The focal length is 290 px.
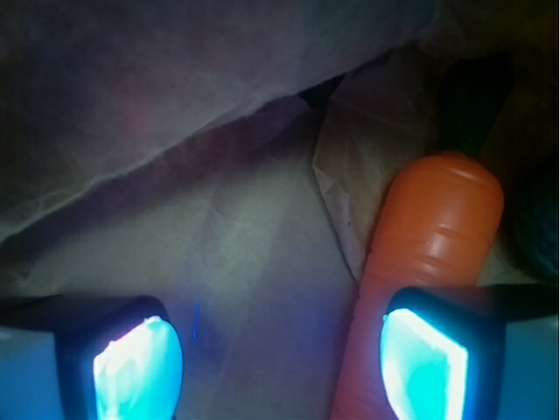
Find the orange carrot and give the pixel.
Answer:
(437, 228)

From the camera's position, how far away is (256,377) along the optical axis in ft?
0.247

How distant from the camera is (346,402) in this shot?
0.236 feet

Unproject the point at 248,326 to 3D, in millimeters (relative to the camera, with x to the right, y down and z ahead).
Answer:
(-5, 31, 78)

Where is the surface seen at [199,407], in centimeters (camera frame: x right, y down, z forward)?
(-1.8, 5.1, 7.4)

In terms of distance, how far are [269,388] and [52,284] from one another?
0.070 m

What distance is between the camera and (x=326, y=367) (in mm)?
77

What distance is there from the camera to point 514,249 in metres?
0.094

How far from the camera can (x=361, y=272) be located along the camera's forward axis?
0.270 feet

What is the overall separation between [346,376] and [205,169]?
2.81 inches

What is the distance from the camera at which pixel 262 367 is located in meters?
0.076

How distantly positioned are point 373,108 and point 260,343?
0.080 meters

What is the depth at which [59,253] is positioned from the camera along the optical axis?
8.5 cm

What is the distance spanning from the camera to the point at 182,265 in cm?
8.3
